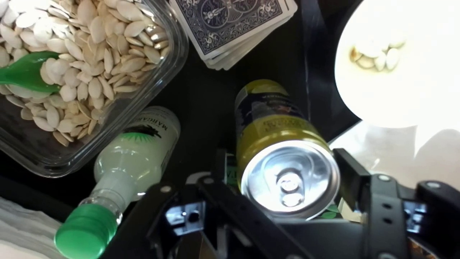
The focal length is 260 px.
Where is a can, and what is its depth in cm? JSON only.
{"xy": [288, 179], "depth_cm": 14.2}
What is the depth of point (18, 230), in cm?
26.5
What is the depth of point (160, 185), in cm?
11.5
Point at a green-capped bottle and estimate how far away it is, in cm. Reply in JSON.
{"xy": [131, 161], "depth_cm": 18.6}
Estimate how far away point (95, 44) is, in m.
0.199
